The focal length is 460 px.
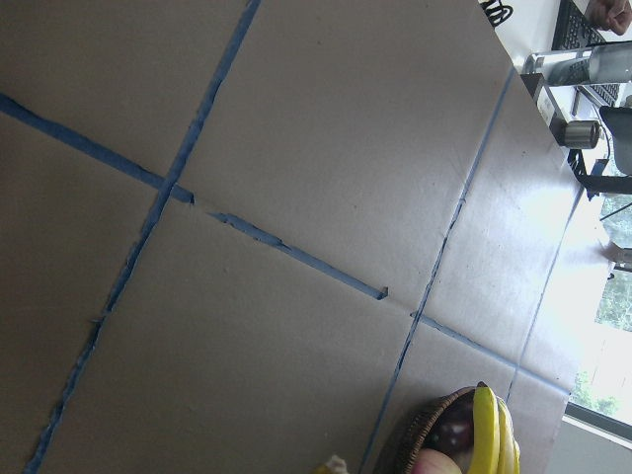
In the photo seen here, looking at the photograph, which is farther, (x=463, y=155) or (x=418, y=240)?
(x=463, y=155)

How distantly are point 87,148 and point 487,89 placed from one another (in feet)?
1.752

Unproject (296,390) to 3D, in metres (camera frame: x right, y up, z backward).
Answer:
(-0.021, -0.159, -0.483)

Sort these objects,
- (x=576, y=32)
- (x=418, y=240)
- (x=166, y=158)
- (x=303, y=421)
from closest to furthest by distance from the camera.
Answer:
(x=166, y=158)
(x=303, y=421)
(x=418, y=240)
(x=576, y=32)

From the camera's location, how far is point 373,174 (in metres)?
0.508

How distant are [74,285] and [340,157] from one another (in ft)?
0.886

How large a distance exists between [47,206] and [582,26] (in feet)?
3.814

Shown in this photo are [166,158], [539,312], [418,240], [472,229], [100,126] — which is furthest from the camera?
[539,312]

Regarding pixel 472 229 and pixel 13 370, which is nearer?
pixel 13 370

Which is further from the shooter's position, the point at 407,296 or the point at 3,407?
the point at 407,296

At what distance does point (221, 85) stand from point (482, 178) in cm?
44.2

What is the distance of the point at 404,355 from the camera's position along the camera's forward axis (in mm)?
611

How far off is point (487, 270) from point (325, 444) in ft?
1.247

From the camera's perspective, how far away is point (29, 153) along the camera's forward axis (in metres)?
0.285

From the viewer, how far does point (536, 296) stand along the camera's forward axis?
0.893 m

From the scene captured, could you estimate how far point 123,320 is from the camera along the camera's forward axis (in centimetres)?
34.4

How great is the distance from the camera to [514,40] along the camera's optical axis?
853 millimetres

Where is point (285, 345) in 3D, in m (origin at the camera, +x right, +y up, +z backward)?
(-0.031, -0.106, -0.461)

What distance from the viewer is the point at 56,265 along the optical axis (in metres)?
0.306

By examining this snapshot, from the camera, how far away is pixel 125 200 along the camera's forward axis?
1.083ft

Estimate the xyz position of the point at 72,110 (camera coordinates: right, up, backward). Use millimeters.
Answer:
(-158, 84, -298)

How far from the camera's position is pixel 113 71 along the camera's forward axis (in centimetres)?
31.0

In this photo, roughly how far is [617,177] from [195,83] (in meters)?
1.054
